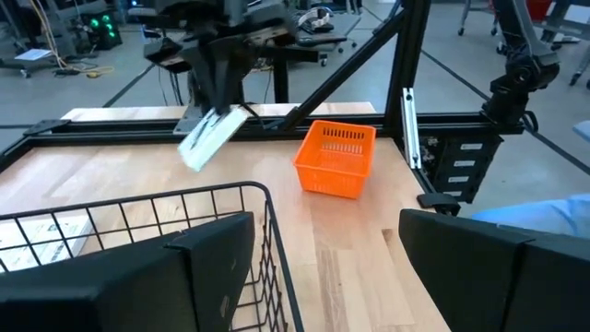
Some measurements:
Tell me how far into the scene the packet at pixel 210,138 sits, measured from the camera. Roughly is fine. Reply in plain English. In this image, the depth of the packet at pixel 210,138 is roughly 13 in.
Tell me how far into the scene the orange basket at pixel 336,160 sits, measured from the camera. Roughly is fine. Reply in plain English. In this image, the depth of the orange basket at pixel 336,160 is roughly 21 in.
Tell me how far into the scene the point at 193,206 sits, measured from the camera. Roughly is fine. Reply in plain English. In this image, the depth of the point at 193,206 is roughly 18 in.
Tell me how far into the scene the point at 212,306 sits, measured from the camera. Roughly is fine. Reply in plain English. In this image, the depth of the point at 212,306 is roughly 3 in.
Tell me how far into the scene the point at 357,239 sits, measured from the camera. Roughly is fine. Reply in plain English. In this image, the depth of the point at 357,239 is roughly 16 in.
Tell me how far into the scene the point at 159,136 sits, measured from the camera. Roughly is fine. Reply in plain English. In this image, the depth of the point at 159,136 is roughly 23 in.
